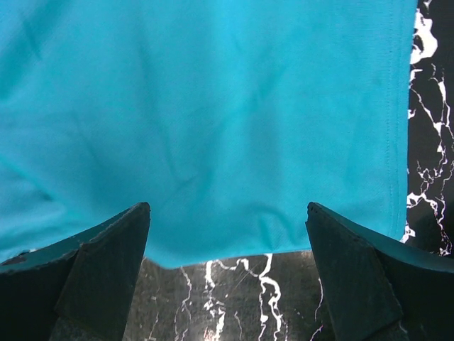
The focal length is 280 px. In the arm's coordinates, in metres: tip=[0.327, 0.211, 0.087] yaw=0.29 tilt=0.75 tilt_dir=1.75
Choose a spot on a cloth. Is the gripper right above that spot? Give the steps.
Cloth: at (228, 114)
Where the gripper would land: (218, 187)
Error right in the image: about 0.008 m
Error up in the image: about 0.056 m
Image right, in the arm's axes = (cos(yaw), sin(yaw)) = (cos(0.29), sin(0.29)) = (0.958, 0.286)
Image up, in the arm's axes = (-sin(yaw), cos(yaw)) = (-0.286, 0.958)
Move = error right * image right + error up * image up = 0.008 * (0.958, 0.286) + 0.056 * (-0.286, 0.958) = (-0.008, 0.056) m
Goal = tip + move = (0.327, 0.211) + (-0.008, 0.056) = (0.319, 0.267) m
Distance to move = sqrt((-0.008)^2 + 0.056^2) = 0.057 m
Lined up (within 0.02 m)? 0.057 >= 0.02, so no
